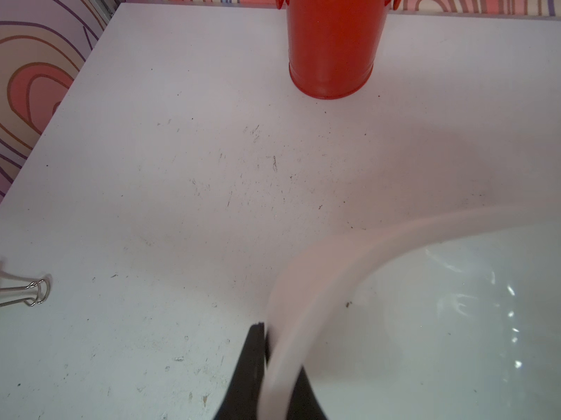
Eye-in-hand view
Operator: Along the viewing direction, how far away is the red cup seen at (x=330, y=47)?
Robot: around 8.1 inches
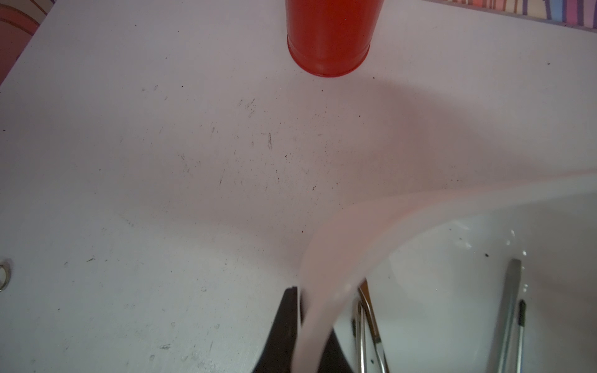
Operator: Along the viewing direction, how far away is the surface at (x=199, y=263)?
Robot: around 7.1 inches
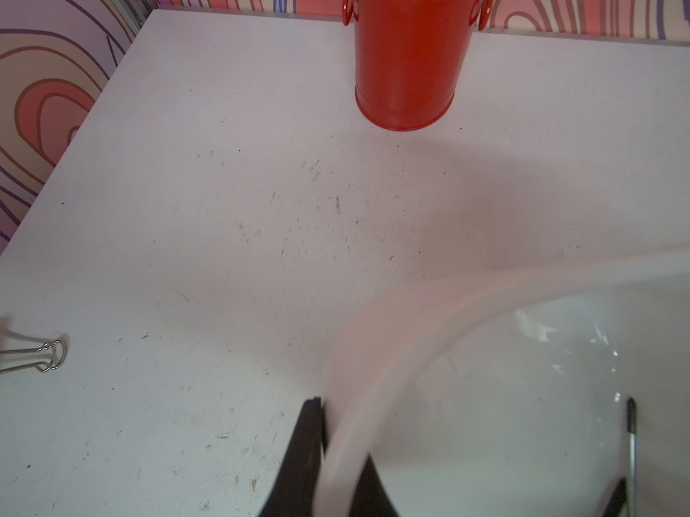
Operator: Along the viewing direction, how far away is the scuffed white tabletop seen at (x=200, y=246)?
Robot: around 9.6 inches
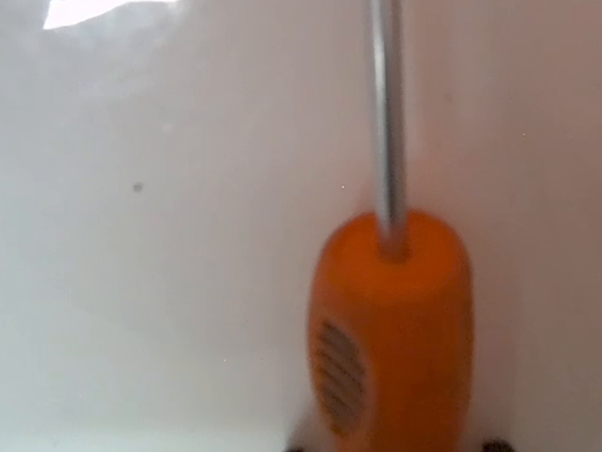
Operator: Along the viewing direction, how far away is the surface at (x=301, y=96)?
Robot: around 2.8 inches
